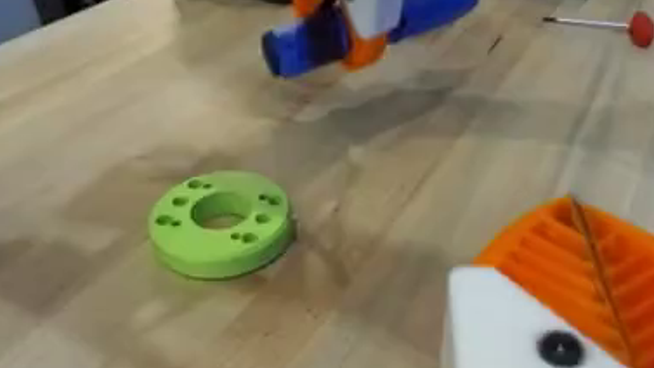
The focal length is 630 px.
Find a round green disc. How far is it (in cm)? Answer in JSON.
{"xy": [222, 219], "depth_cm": 42.3}
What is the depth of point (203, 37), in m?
0.649
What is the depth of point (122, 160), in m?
0.475
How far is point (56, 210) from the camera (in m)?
0.425
